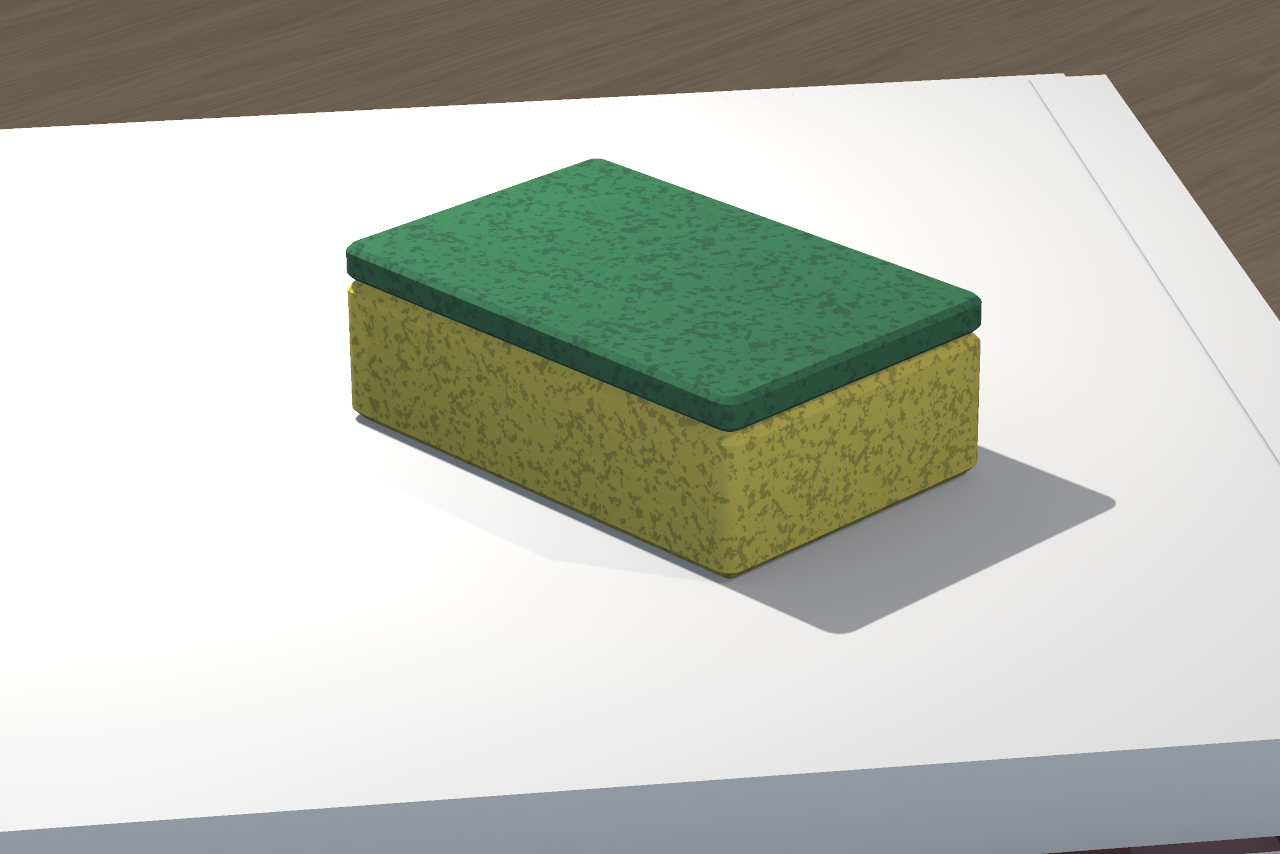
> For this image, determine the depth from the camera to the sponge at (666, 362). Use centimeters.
It's about 64.0 cm away.
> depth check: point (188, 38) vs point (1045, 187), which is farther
Point (188, 38), it's more distant.
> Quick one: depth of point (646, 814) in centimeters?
The depth is 58.5 cm.
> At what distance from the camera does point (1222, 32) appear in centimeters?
Its depth is about 220.3 cm.
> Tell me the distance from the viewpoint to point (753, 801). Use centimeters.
58.6 cm or so.
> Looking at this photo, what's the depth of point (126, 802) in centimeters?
The depth is 57.9 cm.
